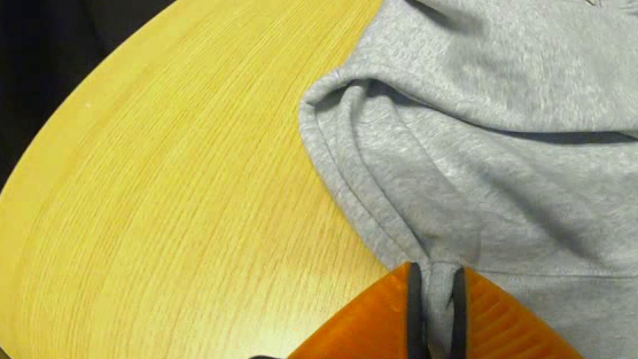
[INFO] depth to the point at (473, 54): 193 millimetres
[INFO] the point at (421, 60) or the point at (435, 218) farther away: the point at (421, 60)
[INFO] lens-to-point at (542, 30) distance: 178 millimetres
[INFO] range the point at (368, 117) to the point at (435, 218): 74 millimetres
